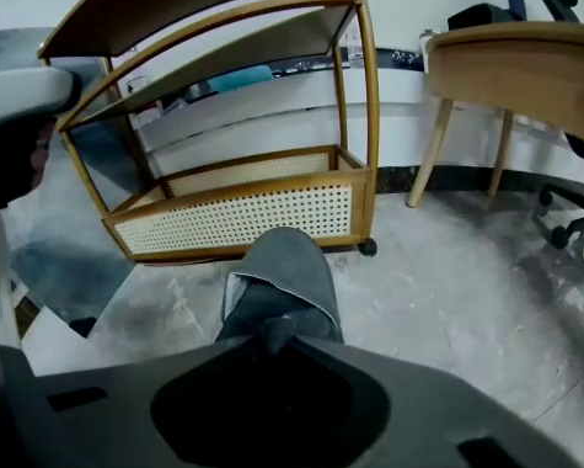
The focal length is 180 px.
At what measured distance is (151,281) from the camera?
0.424 m

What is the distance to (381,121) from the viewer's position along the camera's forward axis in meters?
0.500

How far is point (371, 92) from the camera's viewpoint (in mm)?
246

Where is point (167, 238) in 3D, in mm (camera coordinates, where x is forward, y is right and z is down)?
(391, -300, 8)

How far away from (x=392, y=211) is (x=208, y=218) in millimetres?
523

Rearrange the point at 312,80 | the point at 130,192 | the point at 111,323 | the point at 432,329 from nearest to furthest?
the point at 432,329 → the point at 111,323 → the point at 312,80 → the point at 130,192

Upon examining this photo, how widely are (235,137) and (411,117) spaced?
0.554 meters

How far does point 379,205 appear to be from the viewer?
584 millimetres

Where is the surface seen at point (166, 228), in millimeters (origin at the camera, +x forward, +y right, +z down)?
(375, -291, -16)

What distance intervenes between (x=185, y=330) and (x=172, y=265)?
0.768 feet

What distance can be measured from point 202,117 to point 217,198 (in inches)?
13.76

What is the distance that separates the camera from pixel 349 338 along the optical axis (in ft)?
0.896

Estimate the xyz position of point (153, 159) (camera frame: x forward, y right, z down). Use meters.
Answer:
(0.551, -0.505, -0.284)

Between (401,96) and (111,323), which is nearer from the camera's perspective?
(111,323)

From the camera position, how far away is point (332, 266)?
0.403 metres

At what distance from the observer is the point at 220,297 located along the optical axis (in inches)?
14.41

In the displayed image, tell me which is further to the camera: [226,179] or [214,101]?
[226,179]

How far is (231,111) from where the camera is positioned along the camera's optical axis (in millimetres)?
474

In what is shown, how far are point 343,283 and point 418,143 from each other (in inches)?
21.05

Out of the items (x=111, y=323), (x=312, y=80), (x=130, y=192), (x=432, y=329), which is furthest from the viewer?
(x=130, y=192)

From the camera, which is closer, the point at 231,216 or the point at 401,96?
the point at 231,216

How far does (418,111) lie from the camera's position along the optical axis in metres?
0.466

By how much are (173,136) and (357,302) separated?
0.706 m
